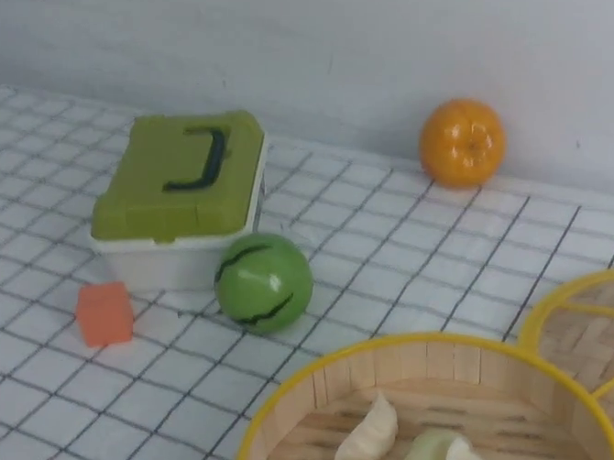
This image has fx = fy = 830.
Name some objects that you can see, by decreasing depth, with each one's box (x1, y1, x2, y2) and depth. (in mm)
- orange ball: [420, 99, 507, 189], 770 mm
- green lidded box: [90, 111, 267, 291], 690 mm
- green ball: [214, 234, 313, 334], 626 mm

